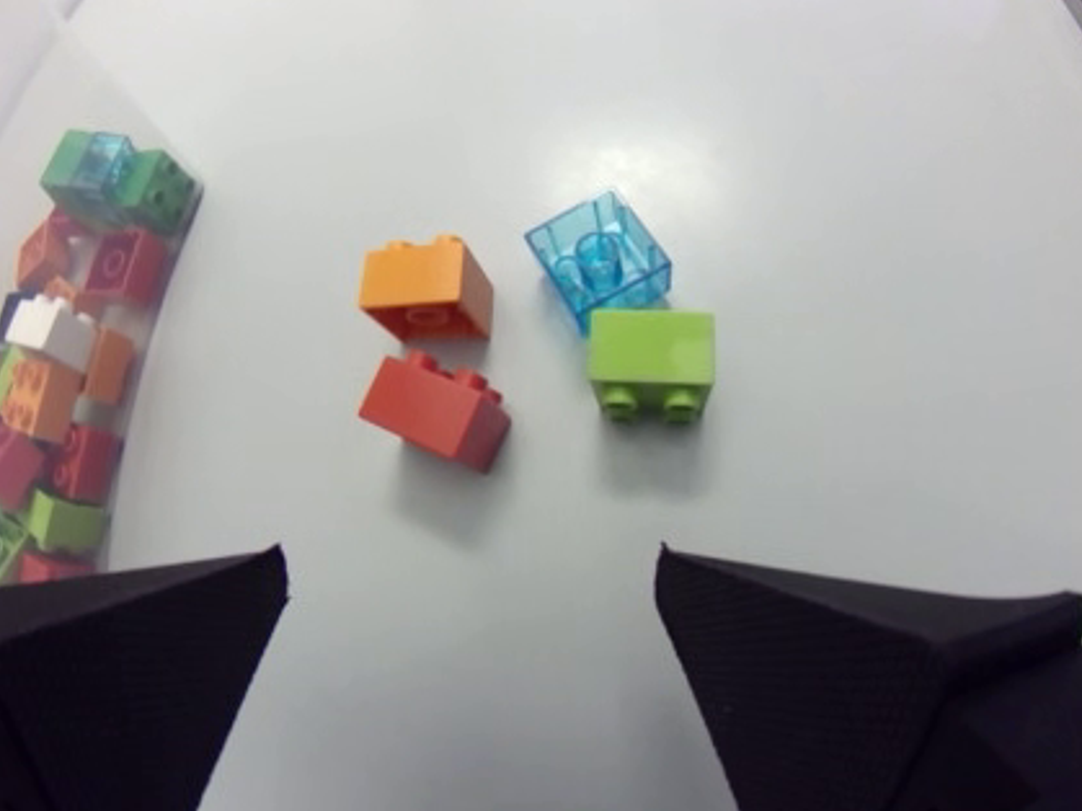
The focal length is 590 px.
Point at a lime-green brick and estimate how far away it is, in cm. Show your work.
Position in the image: (652, 370)
Endpoints: (588, 363), (715, 367)
Apparent size = sqrt((715 - 588)^2 + (367 - 363)^2) = 127 px
True size ≈ 3.2 cm
Depth = focal length * true size / apparent size = 590 * 3.2 / 127 = 14.9 cm
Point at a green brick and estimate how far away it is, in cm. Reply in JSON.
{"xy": [65, 523], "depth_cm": 19.6}
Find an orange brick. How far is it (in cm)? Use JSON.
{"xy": [37, 406], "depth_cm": 17.8}
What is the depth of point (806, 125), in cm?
16.9
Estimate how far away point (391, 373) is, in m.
0.159
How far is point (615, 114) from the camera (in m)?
0.192
